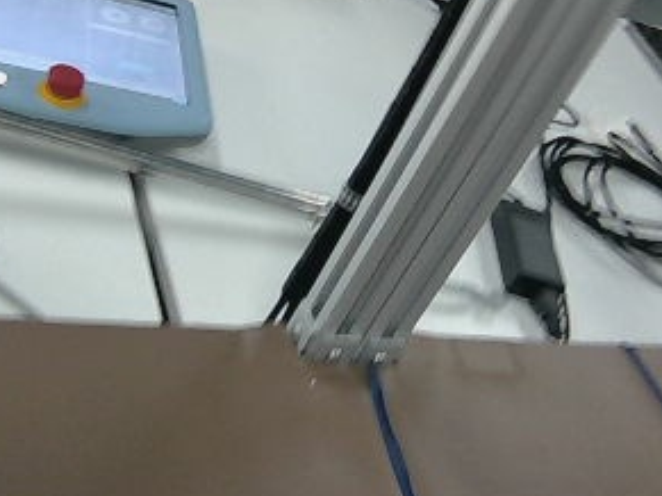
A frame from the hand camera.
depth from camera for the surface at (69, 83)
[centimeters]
74.8 cm
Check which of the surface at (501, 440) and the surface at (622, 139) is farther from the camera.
the surface at (622, 139)
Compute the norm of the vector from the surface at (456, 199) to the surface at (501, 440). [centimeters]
16.3 cm
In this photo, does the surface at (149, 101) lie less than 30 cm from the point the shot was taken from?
nope
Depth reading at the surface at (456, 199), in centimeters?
54.6 cm
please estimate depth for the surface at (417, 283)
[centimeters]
58.9 cm
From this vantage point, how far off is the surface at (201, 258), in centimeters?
73.2 cm
